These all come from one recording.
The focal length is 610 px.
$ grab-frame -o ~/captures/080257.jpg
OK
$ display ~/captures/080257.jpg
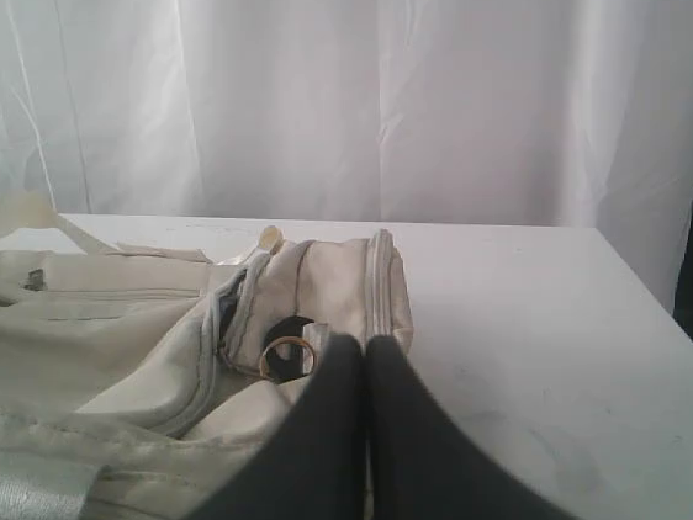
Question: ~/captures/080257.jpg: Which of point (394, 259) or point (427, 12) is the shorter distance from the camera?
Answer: Point (394, 259) is closer to the camera.

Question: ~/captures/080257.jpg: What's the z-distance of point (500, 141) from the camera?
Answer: Depth: 74.9 centimeters.

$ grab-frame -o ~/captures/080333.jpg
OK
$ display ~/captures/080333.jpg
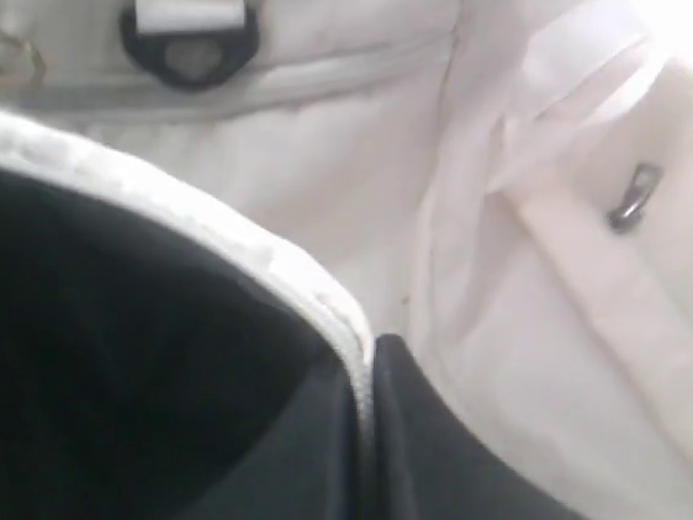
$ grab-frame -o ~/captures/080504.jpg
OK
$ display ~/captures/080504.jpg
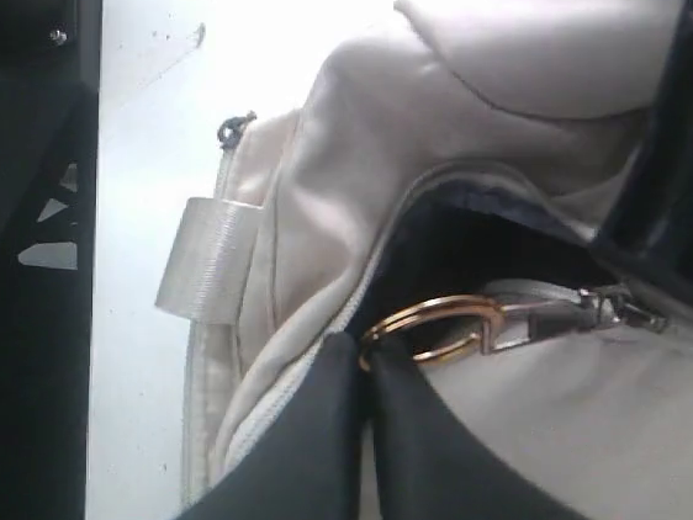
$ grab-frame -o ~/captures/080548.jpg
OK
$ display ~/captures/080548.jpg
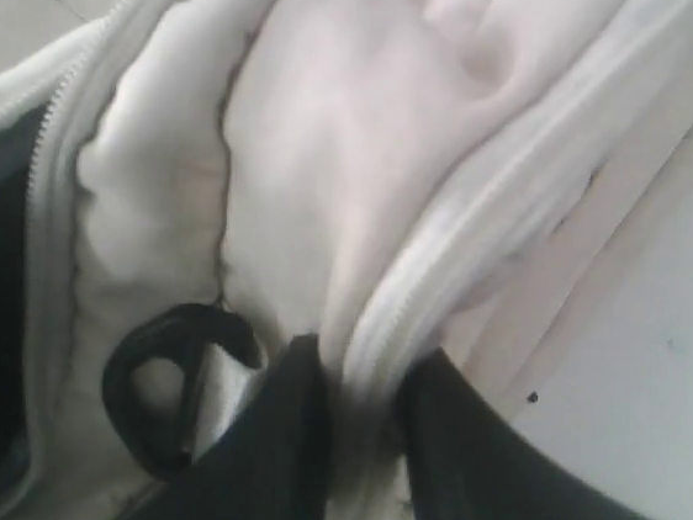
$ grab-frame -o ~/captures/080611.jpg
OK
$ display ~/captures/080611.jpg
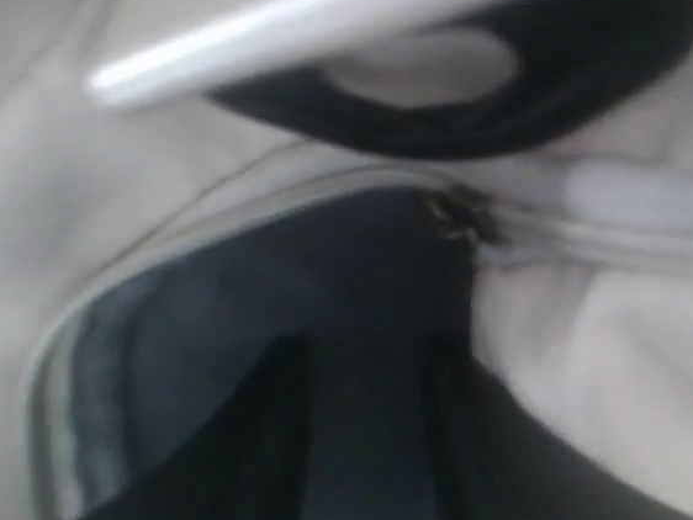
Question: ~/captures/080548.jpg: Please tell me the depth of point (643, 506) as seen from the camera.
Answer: It's roughly 20.7 centimeters from the lens.

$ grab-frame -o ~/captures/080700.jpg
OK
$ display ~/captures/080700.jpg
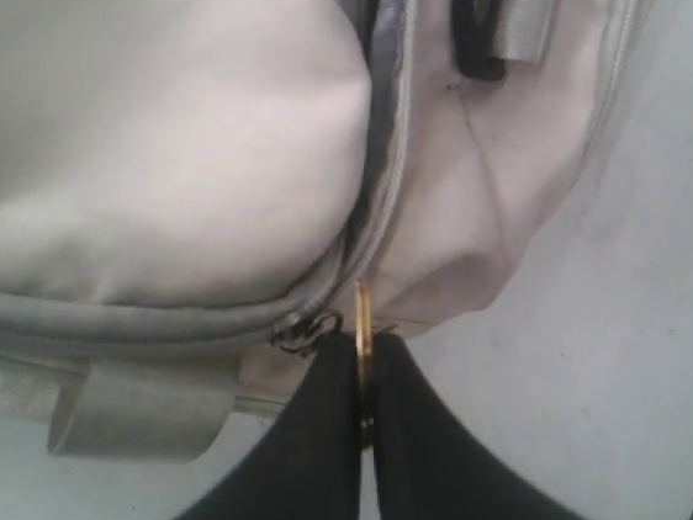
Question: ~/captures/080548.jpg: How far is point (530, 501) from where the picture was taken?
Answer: Point (530, 501) sits about 6.6 centimeters away.

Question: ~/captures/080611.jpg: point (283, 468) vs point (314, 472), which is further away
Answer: Probably point (314, 472).

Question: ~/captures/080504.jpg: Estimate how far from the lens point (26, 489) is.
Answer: Roughly 37.3 centimeters from the viewpoint.

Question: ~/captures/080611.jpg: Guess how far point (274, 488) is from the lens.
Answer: 8.7 centimeters or so.

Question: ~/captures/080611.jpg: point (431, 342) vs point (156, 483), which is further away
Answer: Point (431, 342) is further.

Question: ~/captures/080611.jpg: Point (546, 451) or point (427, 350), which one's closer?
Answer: Going with point (546, 451).

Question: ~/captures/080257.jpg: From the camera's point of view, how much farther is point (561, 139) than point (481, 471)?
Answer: Around 66.9 centimeters, I think.

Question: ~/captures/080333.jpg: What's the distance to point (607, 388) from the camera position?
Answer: Approximately 25.8 centimeters.

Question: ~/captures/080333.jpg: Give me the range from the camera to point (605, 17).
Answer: Estimated at 28.8 centimeters.

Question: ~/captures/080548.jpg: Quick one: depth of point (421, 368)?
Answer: About 10.1 centimeters.

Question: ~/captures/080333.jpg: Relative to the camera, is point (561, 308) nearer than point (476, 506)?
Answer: no

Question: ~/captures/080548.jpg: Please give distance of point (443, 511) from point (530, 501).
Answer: Straight line: 1.1 centimeters.

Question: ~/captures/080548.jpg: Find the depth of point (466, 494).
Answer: Depth: 6.8 centimeters.

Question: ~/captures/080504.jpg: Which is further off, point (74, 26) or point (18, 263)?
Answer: The more distant is point (18, 263).

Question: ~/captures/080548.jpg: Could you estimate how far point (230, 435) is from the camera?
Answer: 8.5 centimeters.

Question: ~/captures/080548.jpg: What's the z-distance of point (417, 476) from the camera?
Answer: Around 9.7 centimeters.

